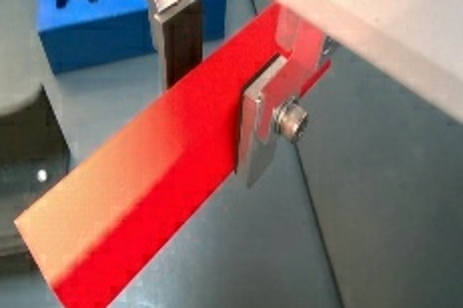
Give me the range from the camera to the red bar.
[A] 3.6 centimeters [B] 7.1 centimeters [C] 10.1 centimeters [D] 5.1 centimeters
[C] 10.1 centimeters
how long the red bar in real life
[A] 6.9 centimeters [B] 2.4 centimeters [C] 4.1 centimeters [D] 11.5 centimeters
[D] 11.5 centimeters
